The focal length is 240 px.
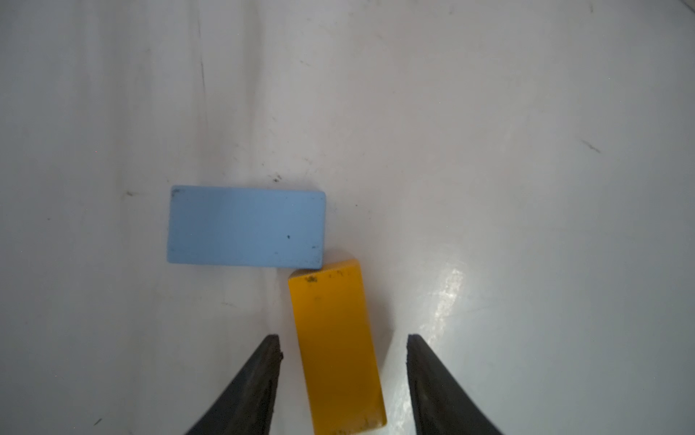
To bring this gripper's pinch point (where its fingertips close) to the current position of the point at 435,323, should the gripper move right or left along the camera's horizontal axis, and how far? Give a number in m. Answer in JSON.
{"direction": "right", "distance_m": 0.041}

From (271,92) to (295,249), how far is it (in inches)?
2.66

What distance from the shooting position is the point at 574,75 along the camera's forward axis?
11.6cm

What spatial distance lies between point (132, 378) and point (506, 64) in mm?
214

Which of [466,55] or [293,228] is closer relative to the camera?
[293,228]

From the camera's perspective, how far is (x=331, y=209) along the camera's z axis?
0.110 m

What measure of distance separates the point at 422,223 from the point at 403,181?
0.78 inches

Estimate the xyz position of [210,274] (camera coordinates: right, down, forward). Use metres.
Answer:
(-0.059, 0.026, 0.108)

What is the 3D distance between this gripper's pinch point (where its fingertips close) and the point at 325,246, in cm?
4.0

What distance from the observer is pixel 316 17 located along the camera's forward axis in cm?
11.2

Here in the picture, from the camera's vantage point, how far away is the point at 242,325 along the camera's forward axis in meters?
0.108

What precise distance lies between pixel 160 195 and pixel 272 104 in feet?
0.205

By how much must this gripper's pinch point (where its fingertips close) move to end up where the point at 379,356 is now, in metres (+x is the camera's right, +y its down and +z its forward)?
(0.016, 0.010, 0.015)

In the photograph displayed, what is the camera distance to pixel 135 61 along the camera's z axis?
0.356 feet

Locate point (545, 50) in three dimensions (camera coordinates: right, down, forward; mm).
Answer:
(96, -72, 116)

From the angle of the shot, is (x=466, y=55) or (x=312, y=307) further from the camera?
(x=466, y=55)

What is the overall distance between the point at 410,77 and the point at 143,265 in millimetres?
143

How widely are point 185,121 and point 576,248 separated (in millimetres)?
188

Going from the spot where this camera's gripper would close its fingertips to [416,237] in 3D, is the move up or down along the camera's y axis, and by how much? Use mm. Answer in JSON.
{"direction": "up", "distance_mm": 40}

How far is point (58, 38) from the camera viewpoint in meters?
0.107

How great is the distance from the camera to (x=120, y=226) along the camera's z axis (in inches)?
4.19

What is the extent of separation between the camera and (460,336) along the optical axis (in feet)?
0.364

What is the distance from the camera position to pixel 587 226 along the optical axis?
0.114 metres

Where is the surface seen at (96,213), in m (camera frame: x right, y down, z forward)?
(-0.108, 0.001, 0.106)
